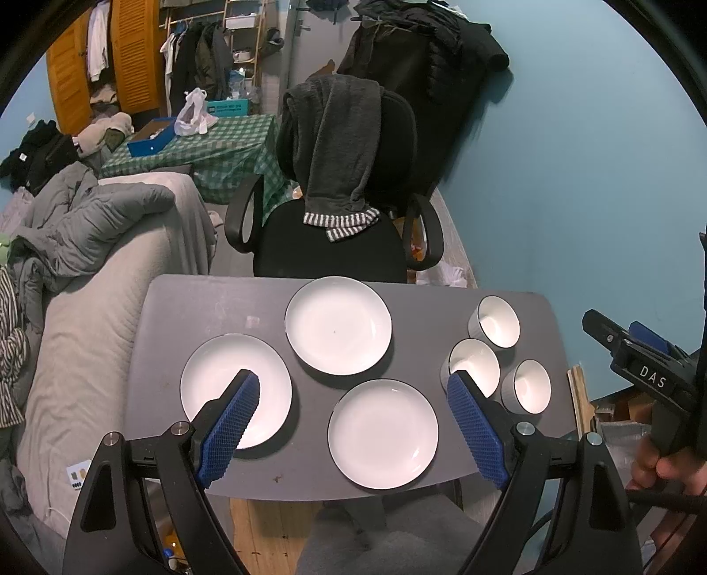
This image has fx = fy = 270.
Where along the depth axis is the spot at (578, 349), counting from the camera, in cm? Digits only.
47.5
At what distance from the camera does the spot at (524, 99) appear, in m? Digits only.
0.540
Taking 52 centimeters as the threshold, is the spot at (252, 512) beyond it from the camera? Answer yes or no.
Yes.
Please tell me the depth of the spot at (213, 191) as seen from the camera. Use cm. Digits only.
127.7
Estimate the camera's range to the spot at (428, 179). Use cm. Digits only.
112.3
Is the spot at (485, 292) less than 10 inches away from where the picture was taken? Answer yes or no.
No.
